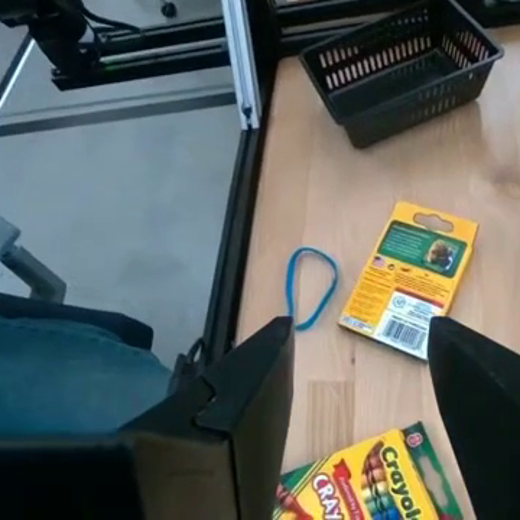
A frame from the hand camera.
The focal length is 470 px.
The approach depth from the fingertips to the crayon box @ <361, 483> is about 131 mm.
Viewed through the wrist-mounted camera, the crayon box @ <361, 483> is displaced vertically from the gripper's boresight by 182 mm down.
